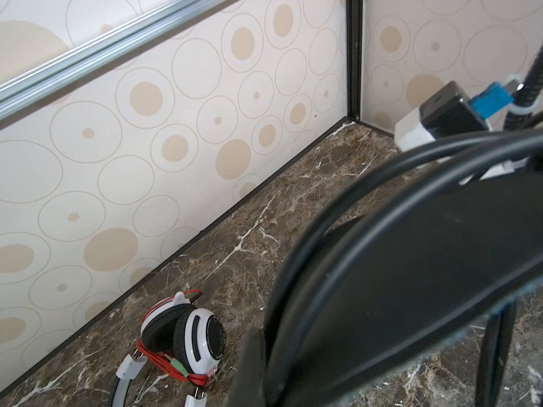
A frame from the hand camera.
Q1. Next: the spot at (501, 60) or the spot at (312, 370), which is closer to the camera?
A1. Of the spot at (312, 370) and the spot at (501, 60), the one nearer the lens is the spot at (312, 370).

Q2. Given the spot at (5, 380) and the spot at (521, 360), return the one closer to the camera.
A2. In the depth comparison of the spot at (5, 380) and the spot at (521, 360), the closer one is the spot at (521, 360).

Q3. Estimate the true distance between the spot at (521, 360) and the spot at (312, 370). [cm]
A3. In the real scene, the spot at (521, 360) and the spot at (312, 370) are separated by 51.7 centimeters, point to point.

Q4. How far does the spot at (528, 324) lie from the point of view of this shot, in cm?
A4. Measured from the camera, the spot at (528, 324) is 41.6 centimeters away.

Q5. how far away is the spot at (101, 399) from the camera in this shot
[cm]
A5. The camera depth at the spot at (101, 399) is 50.1 centimeters.

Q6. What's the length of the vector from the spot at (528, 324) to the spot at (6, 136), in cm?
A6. The vector from the spot at (528, 324) to the spot at (6, 136) has a length of 82.9 centimeters.

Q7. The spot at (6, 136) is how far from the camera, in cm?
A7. The spot at (6, 136) sits 38.9 centimeters from the camera.

